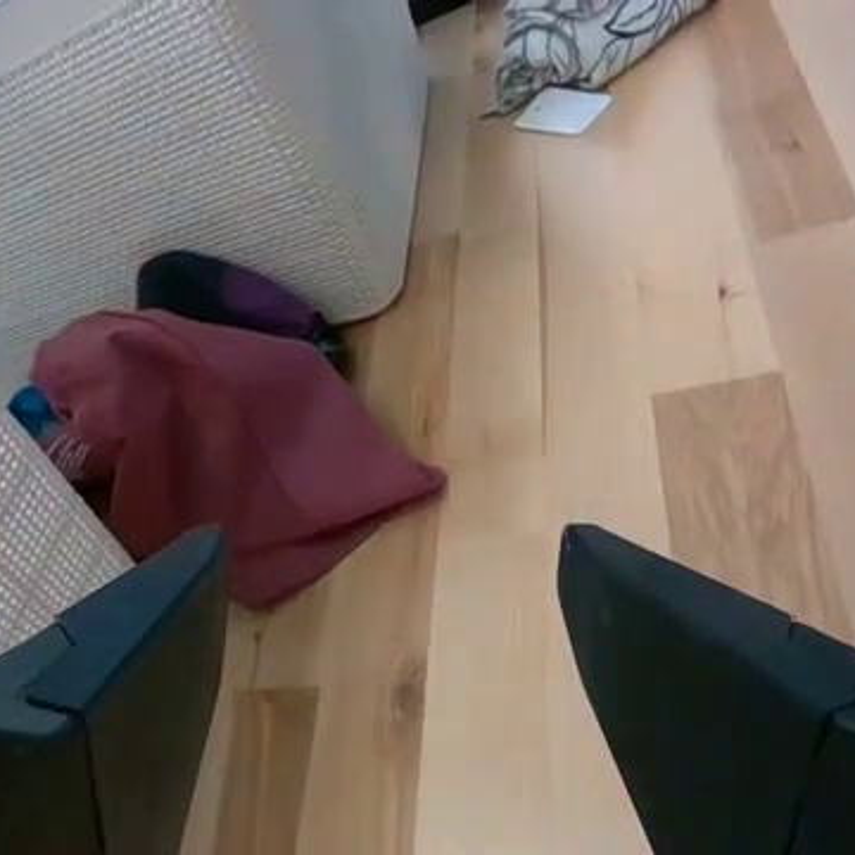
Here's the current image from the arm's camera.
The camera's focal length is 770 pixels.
the fabric at pixel (575, 39) L-R distance from jaws: right by 13.6 cm
Gripper-view vertical move to the fabric at pixel (575, 39): up
gripper tip distance to the maroon garment at pixel (231, 435): 21.7 cm
end effector to the fabric at pixel (575, 39) axial: 39.7 cm
